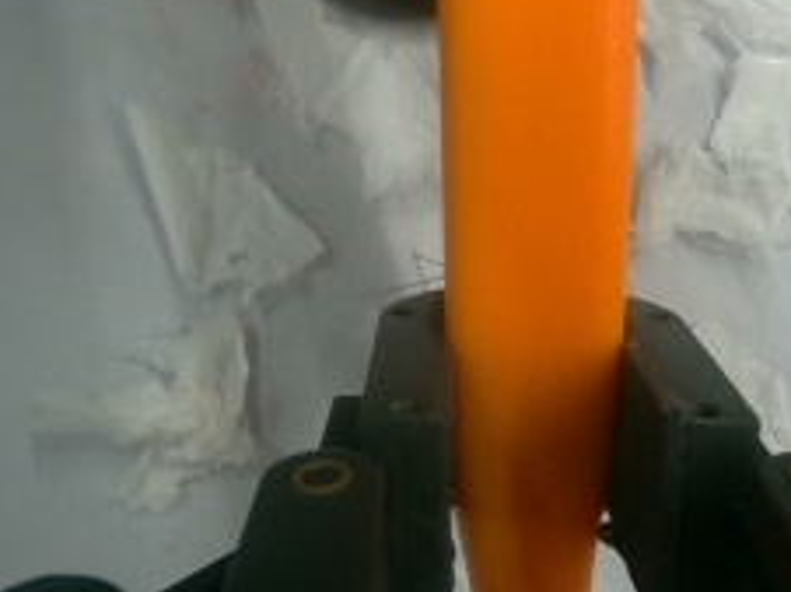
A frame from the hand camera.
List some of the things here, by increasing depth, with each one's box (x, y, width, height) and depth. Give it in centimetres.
crumpled white tissue: [32, 308, 224, 207], 18.9 cm
crumpled white tissue: [126, 102, 200, 199], 20.6 cm
crumpled white tissue: [315, 32, 126, 164], 22.7 cm

